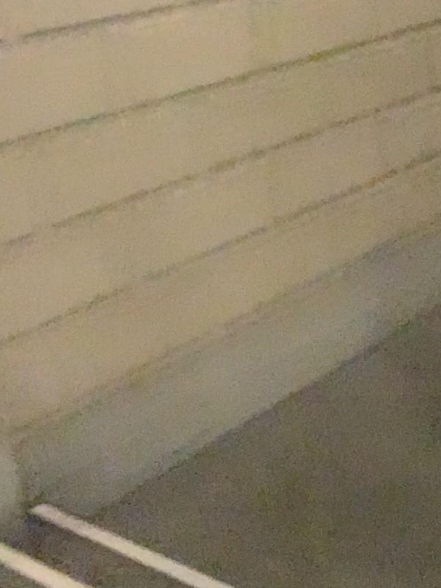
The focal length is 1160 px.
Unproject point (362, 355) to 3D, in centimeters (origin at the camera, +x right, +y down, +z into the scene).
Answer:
(54, 24, 446)

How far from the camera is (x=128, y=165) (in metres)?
3.65

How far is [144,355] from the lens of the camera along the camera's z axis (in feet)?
12.7

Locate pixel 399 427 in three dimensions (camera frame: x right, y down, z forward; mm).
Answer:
(606, 446, 3928)

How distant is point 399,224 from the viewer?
4.83m

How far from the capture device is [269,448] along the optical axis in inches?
154

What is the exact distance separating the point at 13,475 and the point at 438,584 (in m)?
1.20

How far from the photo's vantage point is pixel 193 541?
342 centimetres

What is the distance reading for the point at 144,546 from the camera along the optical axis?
338 cm

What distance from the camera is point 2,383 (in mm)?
3458

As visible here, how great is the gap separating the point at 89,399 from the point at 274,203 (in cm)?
101

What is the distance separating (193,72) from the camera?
12.4 ft

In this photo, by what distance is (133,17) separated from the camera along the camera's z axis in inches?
139

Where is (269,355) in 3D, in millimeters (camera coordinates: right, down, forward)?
(183, 228, 4348)
